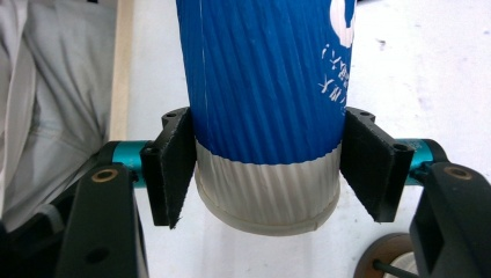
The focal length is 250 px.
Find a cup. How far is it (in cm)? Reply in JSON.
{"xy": [266, 87], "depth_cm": 7.3}
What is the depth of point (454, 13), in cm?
30.9
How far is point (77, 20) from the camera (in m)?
0.307
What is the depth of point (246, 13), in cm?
6.9
